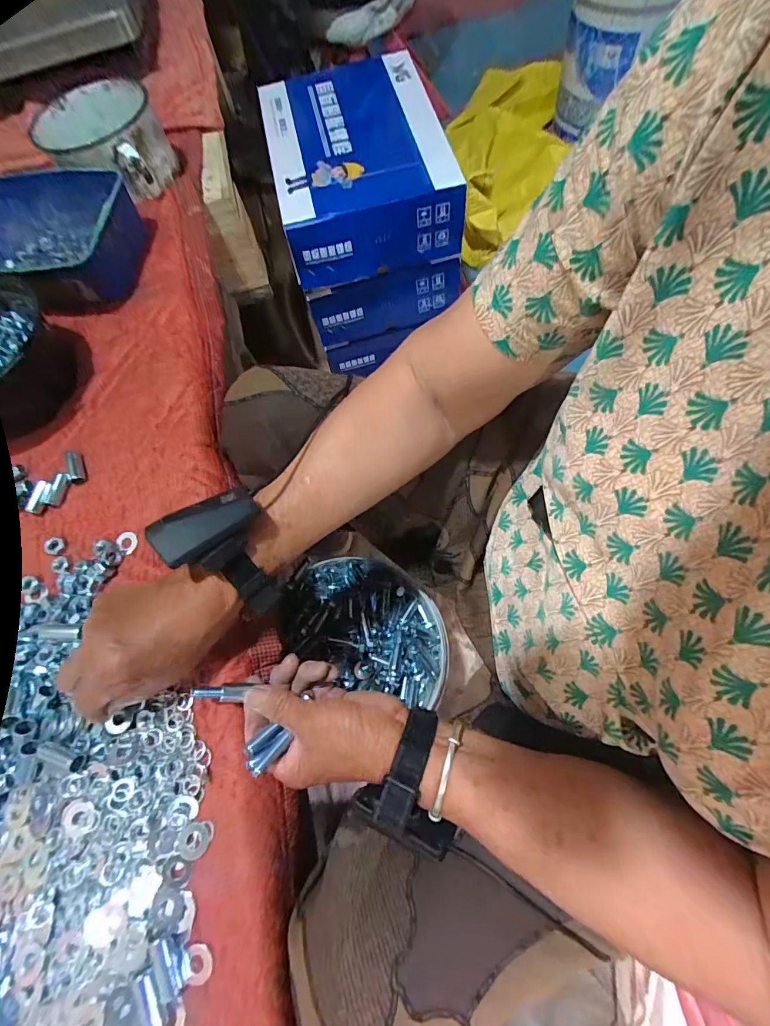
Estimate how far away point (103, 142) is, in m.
0.50
